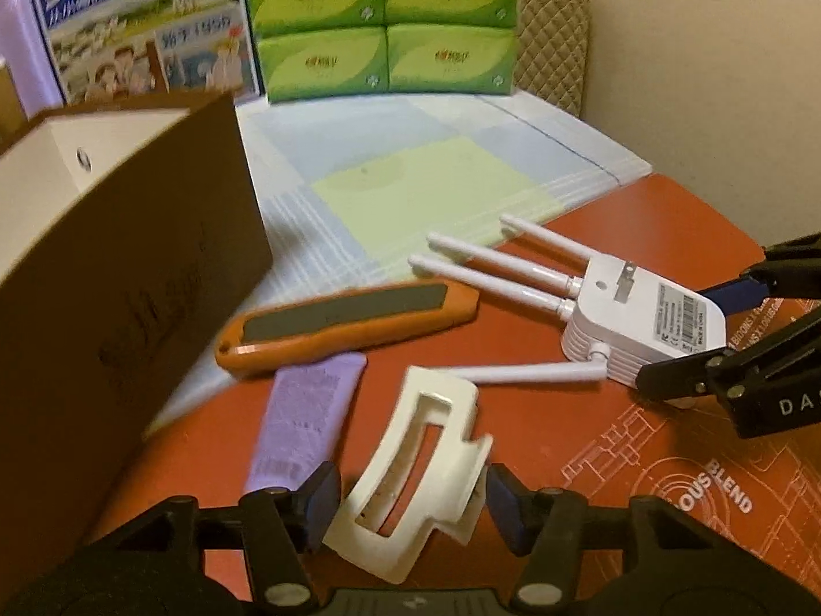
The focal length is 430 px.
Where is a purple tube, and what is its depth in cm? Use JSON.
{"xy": [311, 397], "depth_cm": 19.1}
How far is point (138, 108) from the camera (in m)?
0.181
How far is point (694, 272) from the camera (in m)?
0.258
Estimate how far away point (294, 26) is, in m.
0.313
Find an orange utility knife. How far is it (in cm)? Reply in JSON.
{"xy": [263, 340], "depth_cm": 19.7}
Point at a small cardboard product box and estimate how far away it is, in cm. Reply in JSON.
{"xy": [115, 238], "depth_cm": 13.4}
